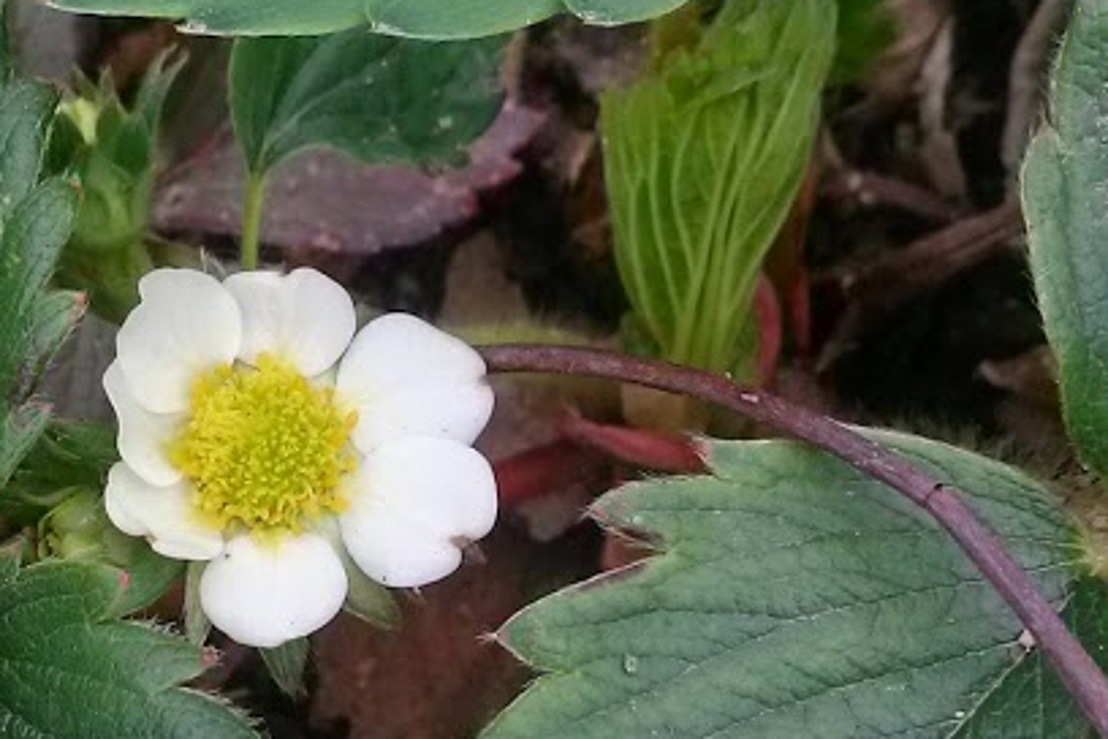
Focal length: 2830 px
Prompt: closer to camera: the dark green leaf @ column 362, row 96 or the strawberry flower? Tell me briefly.
Response: Closer: the strawberry flower

Prompt: How far into the scene is the green leaf @ column 715, row 167, counting from the camera? Answer in a sentence.
Response: Its depth is about 210 millimeters.

Prompt: Is the strawberry flower small enough across to fit a 60 millimeters opening?
Response: yes

Prompt: Width of the yellow flower center please. Tell me briefly.
Response: Roughly 12 millimeters.

